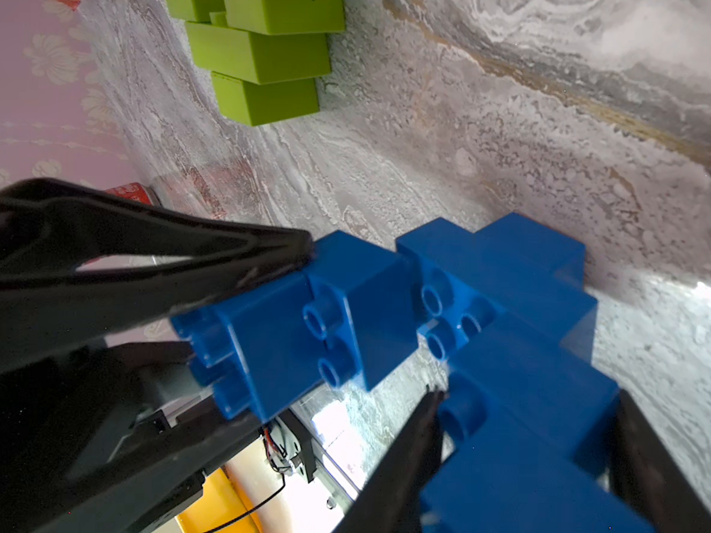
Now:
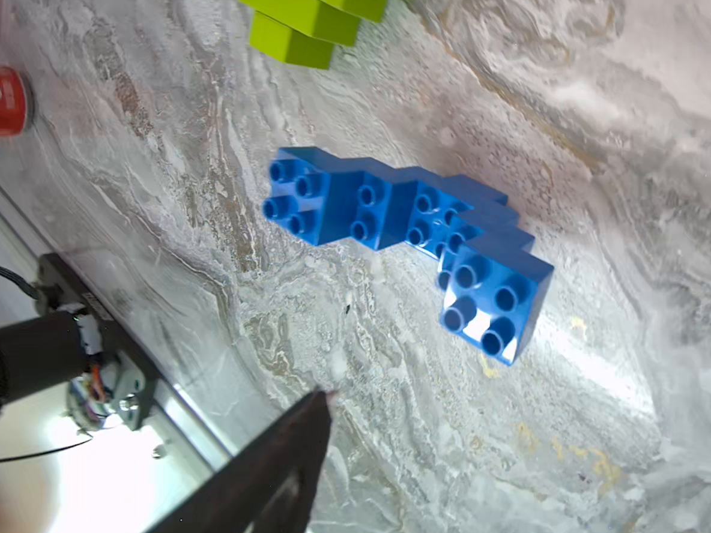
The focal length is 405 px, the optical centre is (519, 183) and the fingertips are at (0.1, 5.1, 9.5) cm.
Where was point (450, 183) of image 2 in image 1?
[481, 243]
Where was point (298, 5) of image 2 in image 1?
[235, 47]
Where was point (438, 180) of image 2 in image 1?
[463, 244]
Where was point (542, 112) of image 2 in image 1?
[589, 85]
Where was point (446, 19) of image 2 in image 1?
out of view
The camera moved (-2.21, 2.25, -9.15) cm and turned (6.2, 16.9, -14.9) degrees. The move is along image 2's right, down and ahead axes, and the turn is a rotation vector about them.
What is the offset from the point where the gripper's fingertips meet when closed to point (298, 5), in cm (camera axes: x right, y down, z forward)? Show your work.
In image 1: (235, 47)
Lens distortion: small
Corrected for the turn = (235, 47) rotated by (-6.2, -16.9, 14.9) degrees = (83, -39)
Disparity in x = 83 - 298 = -215 px
Pixels from centre = 83 - 519 = -436 px
Depth = (focal length · move right - pixels from centre · move ahead) / disparity = (405 · (-2.21) - (-436) · (-9.15)) / (-215) = (-895.05 - 3989.4) / (-215) = -4884.45 / (-215) = 22.7 cm
Right of the camera ≈ -12.4 cm
Down from the camera ≈ -9.3 cm
Offset = (right, down, depth) - fingertips = (-12.4, -9.3, 22.7) - (0.1, 5.1, 9.5) = (-12.5, -14.4, 13.2) cm
Between the fingers? no
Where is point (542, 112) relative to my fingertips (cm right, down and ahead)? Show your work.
In image 1: (589, 85)
Lens distortion: small
Corrected for the turn = (589, 85) rotated by (-6.2, -16.9, 14.9) degrees = (486, 136)
Disparity in x = 486 - 542 = -56 px
Pixels from centre = 486 - 519 = -33 px
Depth = (focal length · move right - pixels from centre · move ahead) / disparity = (405 · (-2.21) - (-33) · (-9.15)) / (-56) = (-895.05 - 301.95) / (-56) = -1197 / (-56) = 21.4 cm
Right of the camera ≈ 1.2 cm
Down from the camera ≈ -3.5 cm
Offset = (right, down, depth) - fingertips = (1.2, -3.5, 21.4) - (0.1, 5.1, 9.5) = (1.1, -8.6, 11.9) cm
Between the fingers? no
